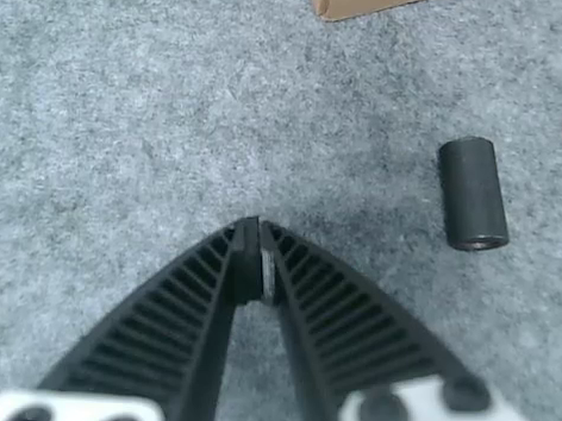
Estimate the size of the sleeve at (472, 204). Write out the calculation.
Actual size ≈ 3.7 cm
Edges: (463, 138), (479, 250)
Size in pixels = √((479 − 463)² + (250 − 138)²) = 113 px
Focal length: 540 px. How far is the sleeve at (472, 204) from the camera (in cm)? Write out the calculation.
Distance = focal length × actual size ÷ size in pixels = 540 × 3.7 ÷ 113 = 17.7 cm
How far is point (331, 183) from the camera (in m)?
0.183
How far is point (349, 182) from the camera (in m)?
0.184
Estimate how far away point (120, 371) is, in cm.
8.1
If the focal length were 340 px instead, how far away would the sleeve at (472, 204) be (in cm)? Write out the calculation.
Distance = focal length × actual size ÷ size in pixels = 340 × 3.7 ÷ 113 = 11.1 cm
